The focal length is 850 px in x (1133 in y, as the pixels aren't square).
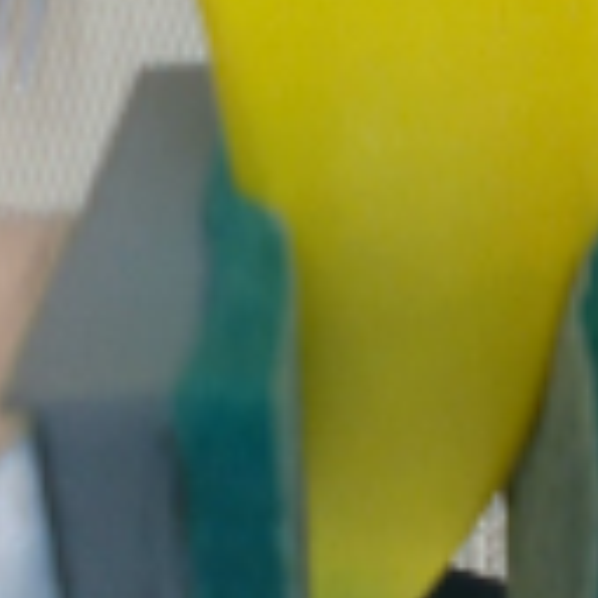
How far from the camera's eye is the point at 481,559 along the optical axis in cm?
19.6

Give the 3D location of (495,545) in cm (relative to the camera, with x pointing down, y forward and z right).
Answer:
(4.2, 19.5, 4.5)

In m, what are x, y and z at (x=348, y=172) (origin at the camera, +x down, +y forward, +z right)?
(-0.007, 0.062, 0.004)

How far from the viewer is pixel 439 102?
2.38 inches

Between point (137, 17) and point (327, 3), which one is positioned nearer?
point (327, 3)

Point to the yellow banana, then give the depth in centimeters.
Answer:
[404,193], 6.3 centimeters

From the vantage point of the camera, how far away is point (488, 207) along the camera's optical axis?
6.3 centimetres

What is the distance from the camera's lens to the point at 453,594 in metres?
0.197

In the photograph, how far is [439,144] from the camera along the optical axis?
0.201 ft

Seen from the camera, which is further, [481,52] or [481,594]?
[481,594]

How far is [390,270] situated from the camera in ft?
0.212

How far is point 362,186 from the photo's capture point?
2.46 inches

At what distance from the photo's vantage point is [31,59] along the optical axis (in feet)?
0.579

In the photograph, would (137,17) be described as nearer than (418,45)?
No

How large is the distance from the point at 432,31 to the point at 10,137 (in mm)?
141
